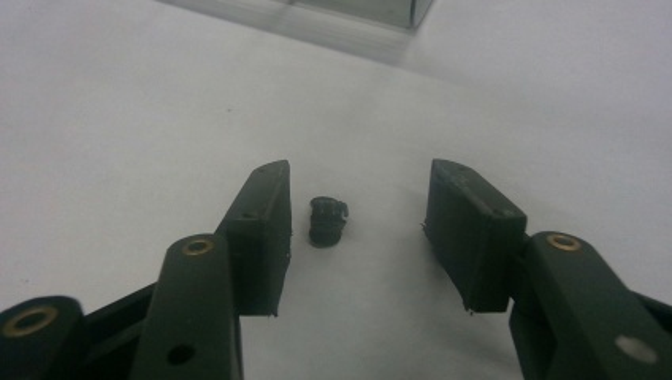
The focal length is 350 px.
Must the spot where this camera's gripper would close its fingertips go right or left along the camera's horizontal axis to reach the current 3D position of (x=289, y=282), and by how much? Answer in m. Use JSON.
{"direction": "left", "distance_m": 0.023}

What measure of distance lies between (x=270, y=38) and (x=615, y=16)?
14.2cm

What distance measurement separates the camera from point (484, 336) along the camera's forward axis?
9.7 centimetres

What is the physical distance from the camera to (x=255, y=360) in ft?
0.328

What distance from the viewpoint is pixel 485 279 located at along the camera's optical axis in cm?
7.4

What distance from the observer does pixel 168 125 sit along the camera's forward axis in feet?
0.456

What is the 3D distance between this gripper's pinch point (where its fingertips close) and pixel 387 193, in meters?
0.011

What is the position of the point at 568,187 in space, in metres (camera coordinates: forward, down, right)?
(0.112, -0.001, 0.076)

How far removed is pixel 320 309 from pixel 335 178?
0.044 metres

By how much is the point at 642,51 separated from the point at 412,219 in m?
0.112

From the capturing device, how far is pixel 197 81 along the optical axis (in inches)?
5.79

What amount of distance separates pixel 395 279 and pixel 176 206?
80 mm

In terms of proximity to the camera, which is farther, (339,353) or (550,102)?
(550,102)

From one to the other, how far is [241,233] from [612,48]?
0.505 feet

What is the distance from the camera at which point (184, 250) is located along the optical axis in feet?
0.223

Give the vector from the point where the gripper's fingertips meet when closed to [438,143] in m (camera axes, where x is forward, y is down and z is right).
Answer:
(0.011, -0.023, 0.028)

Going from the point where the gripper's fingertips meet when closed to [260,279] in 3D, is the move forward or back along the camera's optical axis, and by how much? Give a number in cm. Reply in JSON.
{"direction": "back", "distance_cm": 3.9}

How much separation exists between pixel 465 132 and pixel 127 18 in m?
0.169

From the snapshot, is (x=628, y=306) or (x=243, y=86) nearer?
(x=628, y=306)

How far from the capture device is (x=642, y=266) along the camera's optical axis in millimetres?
100

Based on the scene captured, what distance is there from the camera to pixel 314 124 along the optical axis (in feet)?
0.433

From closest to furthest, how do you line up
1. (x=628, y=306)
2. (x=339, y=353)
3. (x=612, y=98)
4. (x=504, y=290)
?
1. (x=628, y=306)
2. (x=504, y=290)
3. (x=339, y=353)
4. (x=612, y=98)

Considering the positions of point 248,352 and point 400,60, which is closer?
point 248,352

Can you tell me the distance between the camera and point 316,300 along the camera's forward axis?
105mm

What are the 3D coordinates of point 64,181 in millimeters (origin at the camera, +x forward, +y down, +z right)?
(133, -3, -105)

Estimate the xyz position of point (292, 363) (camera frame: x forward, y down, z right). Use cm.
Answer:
(9.9, 5.0, -1.2)

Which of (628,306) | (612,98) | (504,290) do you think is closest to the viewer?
(628,306)
